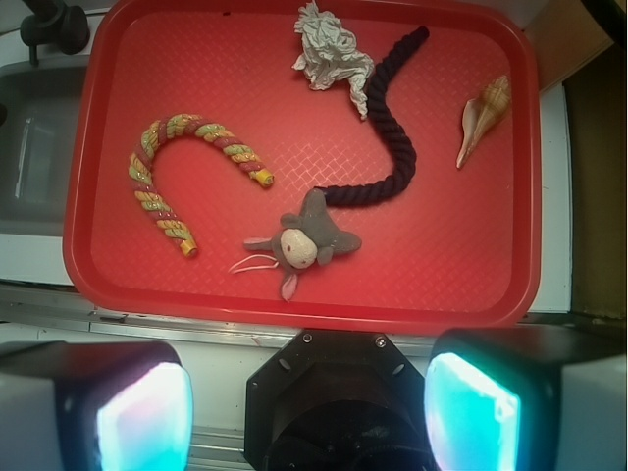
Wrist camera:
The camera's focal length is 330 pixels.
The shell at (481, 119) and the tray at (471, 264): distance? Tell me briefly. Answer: Close to 12.7 centimeters.
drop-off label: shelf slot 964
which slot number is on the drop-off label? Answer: slot 964
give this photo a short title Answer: assorted trinkets on a tray
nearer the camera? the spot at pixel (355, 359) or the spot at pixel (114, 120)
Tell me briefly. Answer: Pretty sure it's the spot at pixel (355, 359).
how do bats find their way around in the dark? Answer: most bats use echolocation, making sounds and listening for the echoes.
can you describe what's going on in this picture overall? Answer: a red tray holds a handful of odds and ends: a striped cane, a crumpled piece of paper, a dark twisted rope, a seashell and a small grey plush animal. black gripper parts with glowing bluish lights show at the bottom of the frame.
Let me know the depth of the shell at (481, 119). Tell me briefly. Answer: I'd estimate 27.0 centimeters.
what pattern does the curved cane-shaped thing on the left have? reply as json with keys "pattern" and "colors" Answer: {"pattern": "spiral stripes", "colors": ["red", "yellow", "green"]}
